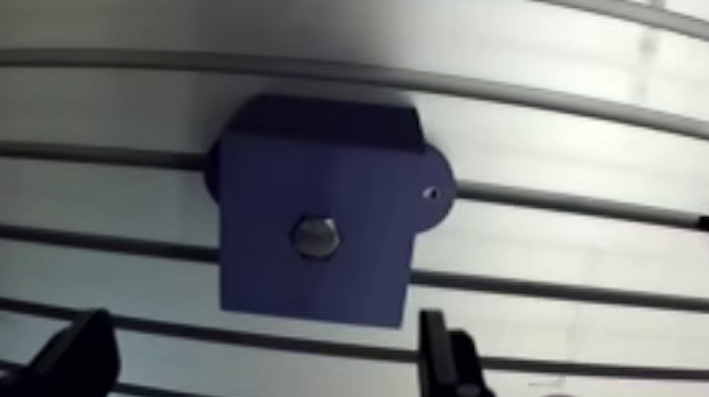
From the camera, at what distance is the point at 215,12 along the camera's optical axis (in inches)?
10.74

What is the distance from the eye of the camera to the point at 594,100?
0.940ft

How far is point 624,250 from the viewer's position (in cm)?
30.8

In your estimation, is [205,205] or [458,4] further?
[205,205]

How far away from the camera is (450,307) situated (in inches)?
12.81

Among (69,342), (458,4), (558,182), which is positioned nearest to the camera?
(69,342)

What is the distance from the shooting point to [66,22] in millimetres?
275

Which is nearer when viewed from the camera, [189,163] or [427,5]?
[427,5]

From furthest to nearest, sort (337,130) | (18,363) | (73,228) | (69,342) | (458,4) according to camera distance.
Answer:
(18,363) → (73,228) → (458,4) → (337,130) → (69,342)

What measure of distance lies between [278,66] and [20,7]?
137 millimetres

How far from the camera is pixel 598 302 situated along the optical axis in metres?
0.321

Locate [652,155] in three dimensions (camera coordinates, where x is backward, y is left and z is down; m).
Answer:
(-0.288, -0.148, -0.024)

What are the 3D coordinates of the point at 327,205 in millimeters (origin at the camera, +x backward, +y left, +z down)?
(-231, 10, 3)

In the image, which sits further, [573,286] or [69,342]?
[573,286]

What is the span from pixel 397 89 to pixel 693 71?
146 millimetres

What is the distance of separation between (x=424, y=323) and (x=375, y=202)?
8.1cm

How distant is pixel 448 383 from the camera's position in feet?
0.409

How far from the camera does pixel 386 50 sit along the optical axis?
27.7 cm

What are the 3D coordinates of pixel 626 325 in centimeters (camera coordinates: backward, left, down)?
(-32.5, -15.3, 7.0)

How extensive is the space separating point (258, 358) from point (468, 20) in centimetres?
21.2

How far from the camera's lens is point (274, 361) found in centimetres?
34.3

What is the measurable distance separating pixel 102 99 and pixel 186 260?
0.095 m

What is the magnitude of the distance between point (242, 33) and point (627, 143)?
19.0 centimetres
